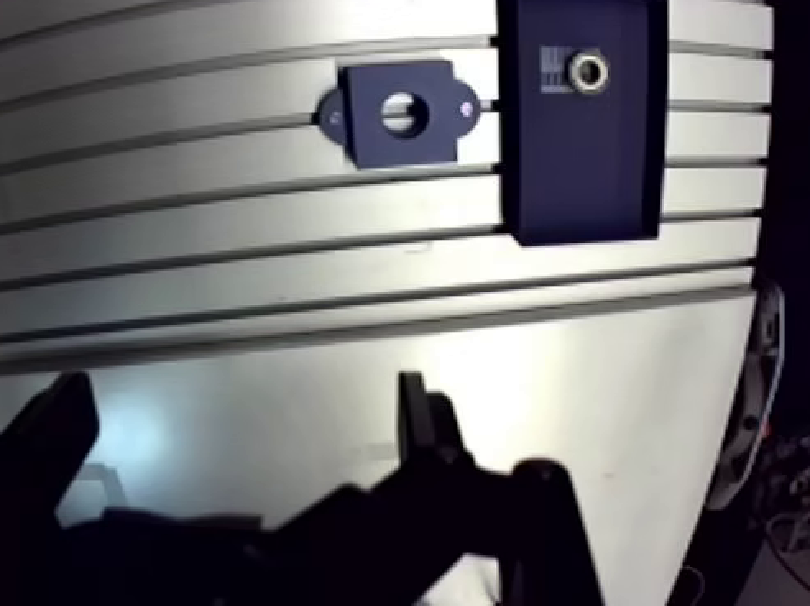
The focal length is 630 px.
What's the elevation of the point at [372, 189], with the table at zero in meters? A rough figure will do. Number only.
0.00
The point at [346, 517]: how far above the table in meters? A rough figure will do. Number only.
0.39
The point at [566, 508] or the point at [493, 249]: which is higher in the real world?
point at [566, 508]
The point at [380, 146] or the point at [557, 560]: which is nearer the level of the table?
point at [380, 146]
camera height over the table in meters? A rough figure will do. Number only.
0.47
